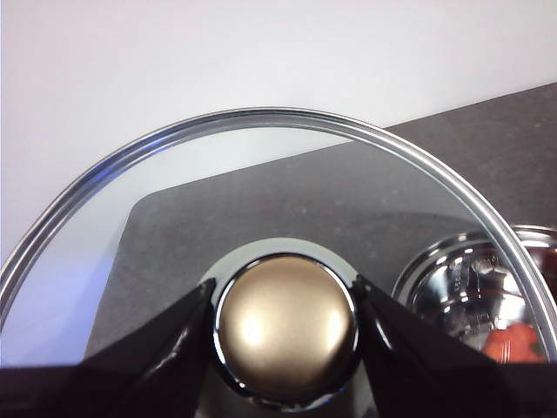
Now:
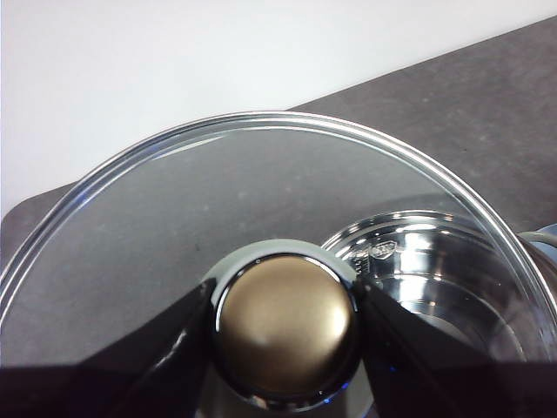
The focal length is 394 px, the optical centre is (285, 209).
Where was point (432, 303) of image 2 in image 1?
[532, 324]
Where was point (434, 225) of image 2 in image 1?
[547, 244]
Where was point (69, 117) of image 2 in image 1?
hidden
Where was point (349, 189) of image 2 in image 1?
[448, 206]
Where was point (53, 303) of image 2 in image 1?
[168, 278]
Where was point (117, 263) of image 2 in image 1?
[223, 251]
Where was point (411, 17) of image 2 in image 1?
[527, 42]
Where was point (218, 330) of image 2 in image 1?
moved
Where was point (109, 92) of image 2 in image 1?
[231, 102]
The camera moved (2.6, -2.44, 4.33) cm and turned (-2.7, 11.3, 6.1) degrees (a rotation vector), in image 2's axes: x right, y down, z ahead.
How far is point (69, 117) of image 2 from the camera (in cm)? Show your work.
Same point in image 1: hidden, so can't triangulate
Estimated depth ≈ 69.1 cm
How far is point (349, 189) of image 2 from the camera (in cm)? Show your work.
Same point in image 1: (448, 206)
Lens distortion: small
With the camera's turn undone = (448, 206) rotated by (2.7, -11.3, -6.1) degrees = (361, 176)
Shift in y = 176 - 189 = -13 px
Pixels from centre = 176 - 209 = -33 px
Depth = (focal length · move down - pixels from centre · move ahead) / shift = (394 · (-2.44) - (-33) · 4.33) / (-13) = (-961.36 - (-142.89)) / (-13) = -818.47 / (-13) = 63.0 cm
